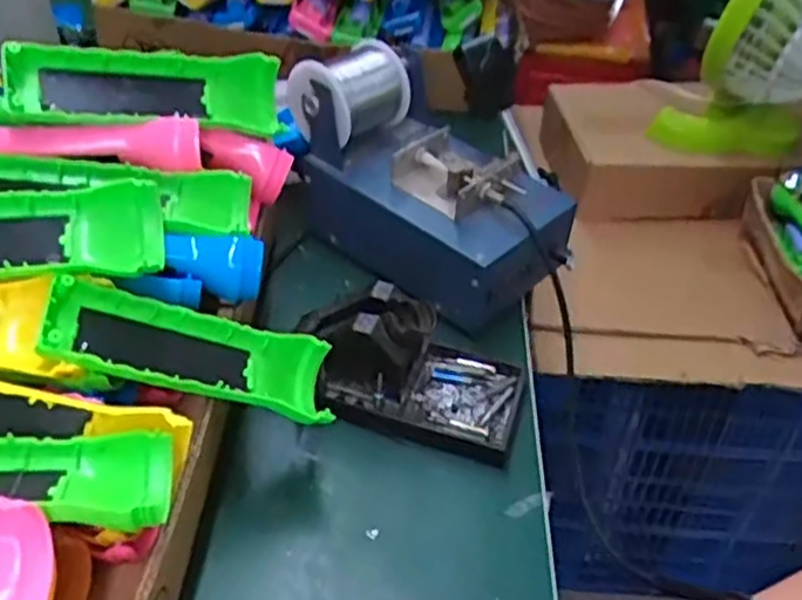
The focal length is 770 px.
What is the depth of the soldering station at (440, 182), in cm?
57.6
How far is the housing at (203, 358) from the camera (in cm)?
40.1
